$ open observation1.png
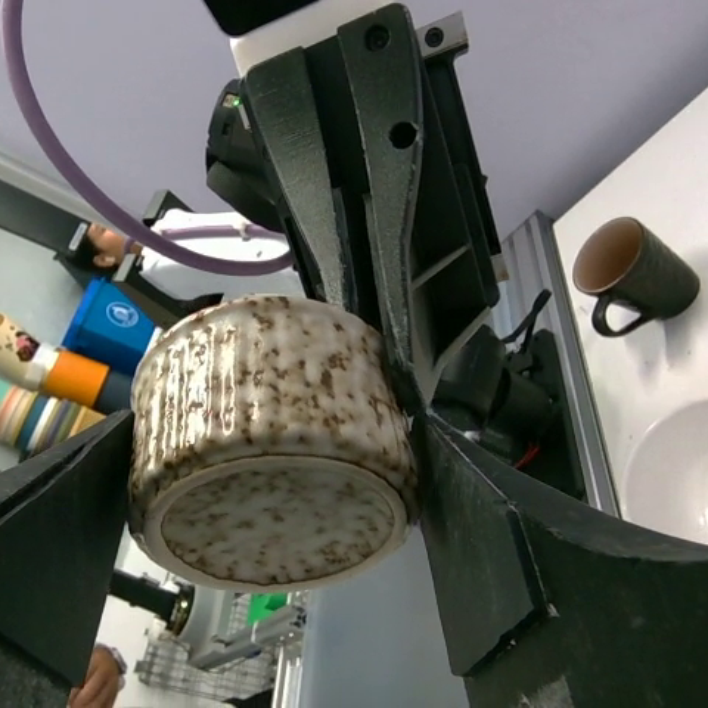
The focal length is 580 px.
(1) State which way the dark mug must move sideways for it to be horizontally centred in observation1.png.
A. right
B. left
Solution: B.
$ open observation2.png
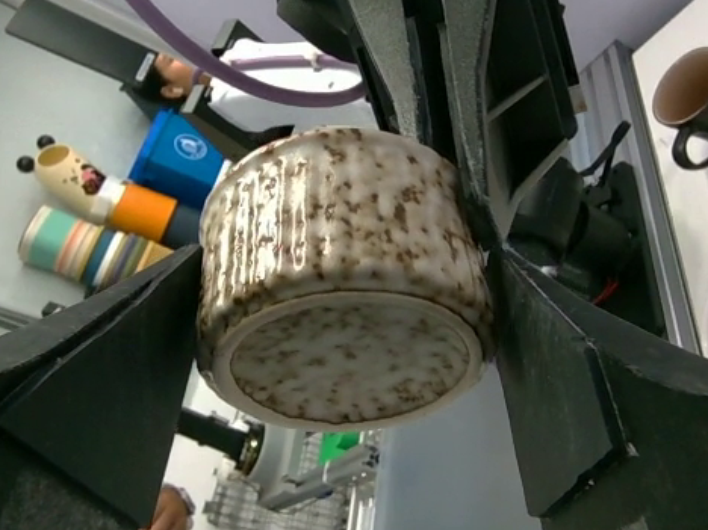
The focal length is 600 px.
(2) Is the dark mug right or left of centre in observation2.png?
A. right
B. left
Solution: A.
